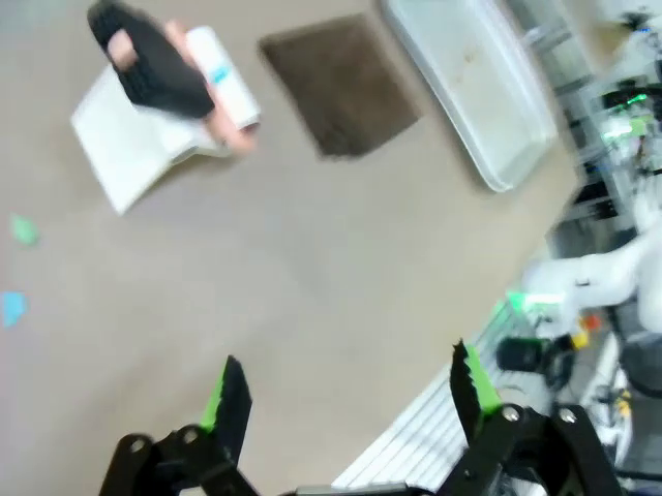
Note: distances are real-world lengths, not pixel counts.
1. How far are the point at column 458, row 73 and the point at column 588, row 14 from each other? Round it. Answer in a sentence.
The distance from the point at column 458, row 73 to the point at column 588, row 14 is 239 cm.
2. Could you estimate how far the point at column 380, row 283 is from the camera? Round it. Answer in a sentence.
The point at column 380, row 283 lies at roughly 43 cm from the camera.
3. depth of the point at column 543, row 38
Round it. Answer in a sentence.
As far as I can tell, the point at column 543, row 38 is 148 cm from the camera.
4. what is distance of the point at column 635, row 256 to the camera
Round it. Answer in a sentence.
The point at column 635, row 256 is at a depth of 63 cm.
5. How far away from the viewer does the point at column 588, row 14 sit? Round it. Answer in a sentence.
As far as I can tell, the point at column 588, row 14 is 173 cm from the camera.
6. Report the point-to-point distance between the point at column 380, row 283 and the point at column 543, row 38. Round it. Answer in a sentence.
The segment joining the point at column 380, row 283 and the point at column 543, row 38 has a length of 189 cm.
